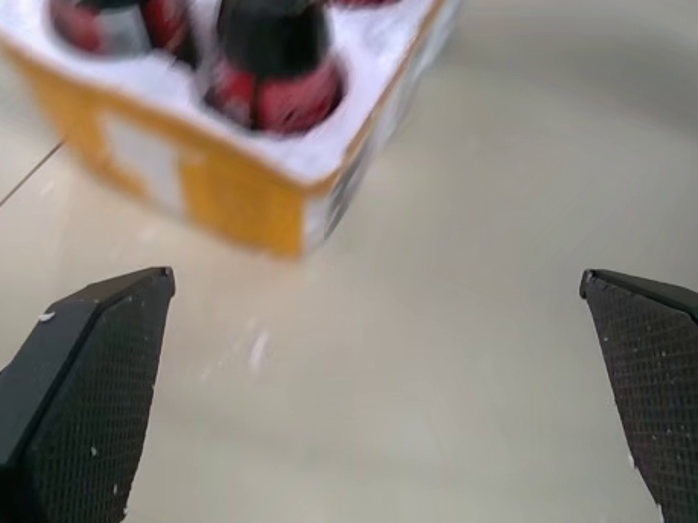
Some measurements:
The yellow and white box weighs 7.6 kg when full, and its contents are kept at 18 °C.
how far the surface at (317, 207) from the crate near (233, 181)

38 mm

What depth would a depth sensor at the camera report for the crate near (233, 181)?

259 mm

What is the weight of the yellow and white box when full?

The box weighs 7.6 kg when full.

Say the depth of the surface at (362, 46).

261 mm

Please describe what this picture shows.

A blurry view past two dark, textured gripper fingers shows a yellow and white box holding red items with black tops, on a shiny beige tiled surface.

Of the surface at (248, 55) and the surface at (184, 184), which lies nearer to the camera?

the surface at (248, 55)

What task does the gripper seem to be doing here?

The open gripper seems to be moving near a box of red and black items, perhaps to pick one up.

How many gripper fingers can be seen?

Two fingers

